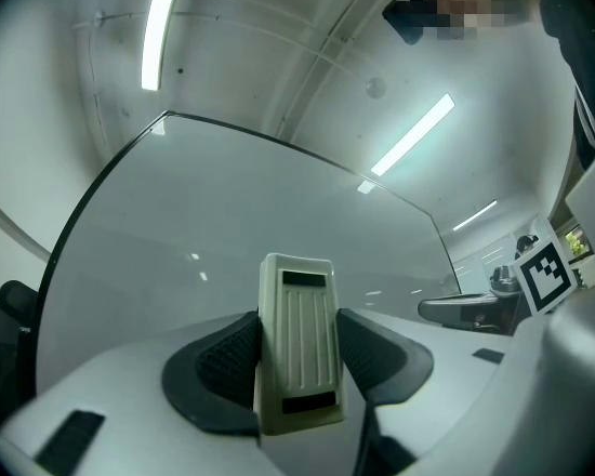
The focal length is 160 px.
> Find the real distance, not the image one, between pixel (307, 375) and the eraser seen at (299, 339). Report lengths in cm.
~2.4cm
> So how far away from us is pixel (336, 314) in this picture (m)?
Close to 0.099m.
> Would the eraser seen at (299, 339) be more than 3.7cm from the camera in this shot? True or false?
true
